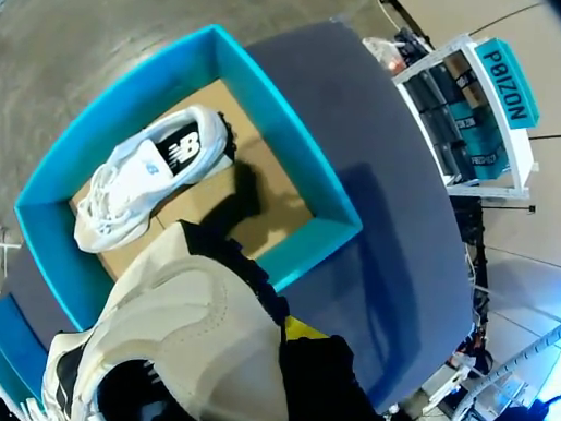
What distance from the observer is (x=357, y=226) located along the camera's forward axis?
24.0cm

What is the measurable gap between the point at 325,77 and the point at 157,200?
1.149ft

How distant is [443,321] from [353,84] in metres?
0.62

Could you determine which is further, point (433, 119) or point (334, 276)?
point (433, 119)

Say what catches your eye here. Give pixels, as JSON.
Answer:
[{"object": "shoebox", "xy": [326, 225]}, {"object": "raised white sneaker", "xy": [179, 346]}]

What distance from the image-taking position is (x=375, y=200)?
15.56 inches

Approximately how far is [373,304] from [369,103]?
1.299ft

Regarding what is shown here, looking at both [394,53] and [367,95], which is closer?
[367,95]

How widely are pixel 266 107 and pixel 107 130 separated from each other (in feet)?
0.73

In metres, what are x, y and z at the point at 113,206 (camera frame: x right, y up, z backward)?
(-0.215, 0.010, -0.241)

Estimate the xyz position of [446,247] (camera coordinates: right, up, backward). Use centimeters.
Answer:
(39.7, -7.6, -43.9)

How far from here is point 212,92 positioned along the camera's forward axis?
0.33m

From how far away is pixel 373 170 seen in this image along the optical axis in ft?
1.29

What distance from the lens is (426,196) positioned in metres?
0.42

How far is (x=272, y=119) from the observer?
0.26 meters

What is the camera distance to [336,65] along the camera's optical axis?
374 millimetres

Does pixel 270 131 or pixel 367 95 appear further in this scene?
pixel 367 95

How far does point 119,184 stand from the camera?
24.1cm
